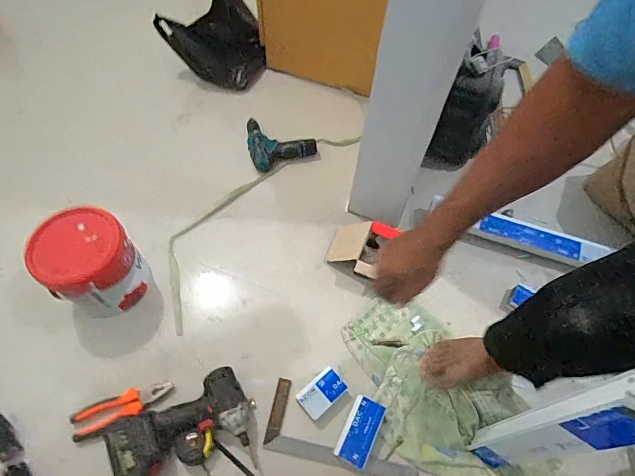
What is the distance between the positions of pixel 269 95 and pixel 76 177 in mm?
869

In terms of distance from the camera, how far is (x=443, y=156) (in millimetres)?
1072

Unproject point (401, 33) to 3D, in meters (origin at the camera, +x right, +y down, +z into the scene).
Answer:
(0.147, -0.357, 0.676)

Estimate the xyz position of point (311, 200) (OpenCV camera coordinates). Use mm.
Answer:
(-16, -109, 1126)

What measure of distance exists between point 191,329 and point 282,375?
231 mm

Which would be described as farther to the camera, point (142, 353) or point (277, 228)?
point (277, 228)

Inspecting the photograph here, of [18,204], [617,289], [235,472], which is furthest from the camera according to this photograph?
[18,204]

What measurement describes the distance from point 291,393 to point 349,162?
2.172ft

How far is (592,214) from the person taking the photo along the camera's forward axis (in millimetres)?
952

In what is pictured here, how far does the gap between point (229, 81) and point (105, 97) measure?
43.6 cm

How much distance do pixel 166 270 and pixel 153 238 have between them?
9.0cm

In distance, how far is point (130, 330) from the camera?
2.829 ft

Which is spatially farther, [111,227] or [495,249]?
[495,249]

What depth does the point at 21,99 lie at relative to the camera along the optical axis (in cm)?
130.0

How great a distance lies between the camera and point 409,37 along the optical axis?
0.691 meters

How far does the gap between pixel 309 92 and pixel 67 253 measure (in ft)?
3.235

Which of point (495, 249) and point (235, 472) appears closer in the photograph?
point (235, 472)

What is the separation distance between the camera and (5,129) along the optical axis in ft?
4.254

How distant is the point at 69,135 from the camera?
4.656 feet

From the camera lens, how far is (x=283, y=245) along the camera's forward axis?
102.1 cm

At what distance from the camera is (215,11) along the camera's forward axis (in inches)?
46.03

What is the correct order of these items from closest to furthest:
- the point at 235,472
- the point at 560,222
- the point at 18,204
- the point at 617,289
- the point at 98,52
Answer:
the point at 617,289, the point at 235,472, the point at 560,222, the point at 98,52, the point at 18,204

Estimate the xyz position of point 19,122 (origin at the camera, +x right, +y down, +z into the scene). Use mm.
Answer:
(-1003, -388, 1304)
